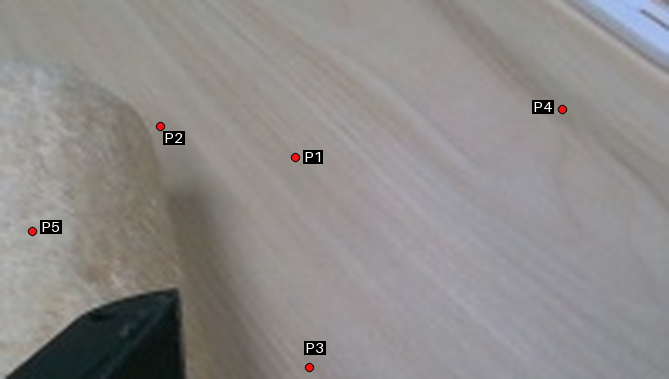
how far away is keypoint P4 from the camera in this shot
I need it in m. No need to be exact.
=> about 0.20 meters
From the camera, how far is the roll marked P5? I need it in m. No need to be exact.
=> about 0.14 meters
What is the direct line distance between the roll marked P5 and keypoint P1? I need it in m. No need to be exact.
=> about 0.08 meters
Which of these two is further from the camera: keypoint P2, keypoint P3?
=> keypoint P2
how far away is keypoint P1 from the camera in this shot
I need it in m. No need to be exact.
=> about 0.21 meters
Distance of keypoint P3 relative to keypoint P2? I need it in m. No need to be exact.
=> about 0.09 meters
